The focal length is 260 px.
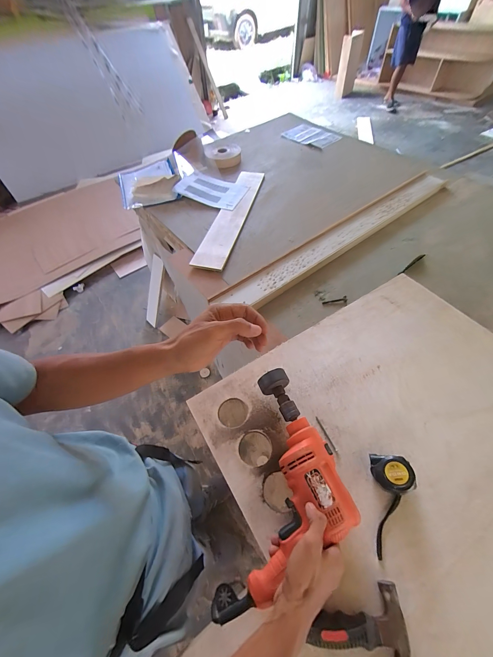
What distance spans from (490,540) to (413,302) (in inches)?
19.54

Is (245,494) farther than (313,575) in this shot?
Yes

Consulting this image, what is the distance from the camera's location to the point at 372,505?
0.46 m

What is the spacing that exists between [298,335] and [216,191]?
848mm

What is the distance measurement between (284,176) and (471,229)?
2.590ft

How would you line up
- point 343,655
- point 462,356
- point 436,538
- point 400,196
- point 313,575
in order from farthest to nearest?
point 400,196 > point 462,356 > point 436,538 > point 343,655 > point 313,575

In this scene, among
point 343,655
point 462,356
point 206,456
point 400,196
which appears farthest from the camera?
point 206,456

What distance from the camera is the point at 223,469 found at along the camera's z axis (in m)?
0.51

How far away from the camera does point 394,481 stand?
441mm

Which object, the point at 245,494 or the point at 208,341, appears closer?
the point at 208,341

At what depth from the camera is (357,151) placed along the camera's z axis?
130.6 cm

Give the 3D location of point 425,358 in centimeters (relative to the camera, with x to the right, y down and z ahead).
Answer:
(41.0, 6.9, 60.5)

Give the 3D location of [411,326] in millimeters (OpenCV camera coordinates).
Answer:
(411, -4, 659)

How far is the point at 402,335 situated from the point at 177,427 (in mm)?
1145

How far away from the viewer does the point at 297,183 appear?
4.038ft

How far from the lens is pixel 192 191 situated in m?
1.17

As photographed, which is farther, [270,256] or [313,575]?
[270,256]

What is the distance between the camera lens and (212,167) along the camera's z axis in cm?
130.9

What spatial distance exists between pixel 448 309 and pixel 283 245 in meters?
0.53

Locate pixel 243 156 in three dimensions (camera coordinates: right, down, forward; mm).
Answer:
(-13, -853, 1313)

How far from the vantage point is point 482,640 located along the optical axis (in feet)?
1.19

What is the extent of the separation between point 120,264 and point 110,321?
22.17 inches

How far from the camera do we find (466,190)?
108.4 centimetres
